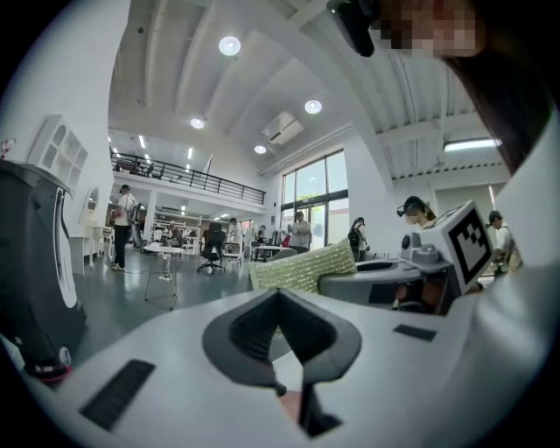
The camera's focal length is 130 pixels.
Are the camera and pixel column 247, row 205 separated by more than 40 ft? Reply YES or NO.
NO
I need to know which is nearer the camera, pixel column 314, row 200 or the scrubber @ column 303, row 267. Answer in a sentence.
Pixel column 314, row 200 and the scrubber @ column 303, row 267 differ in depth, and the closer of them is the scrubber @ column 303, row 267.
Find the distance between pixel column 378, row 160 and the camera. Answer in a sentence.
Pixel column 378, row 160 sits 6.1 ft from the camera.
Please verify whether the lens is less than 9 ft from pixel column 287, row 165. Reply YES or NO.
NO
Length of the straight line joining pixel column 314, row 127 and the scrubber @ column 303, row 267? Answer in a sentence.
The 3D distance between pixel column 314, row 127 and the scrubber @ column 303, row 267 comes to 19.5 ft.
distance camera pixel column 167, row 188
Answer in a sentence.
The image puts pixel column 167, row 188 at a depth of 13.5 ft.
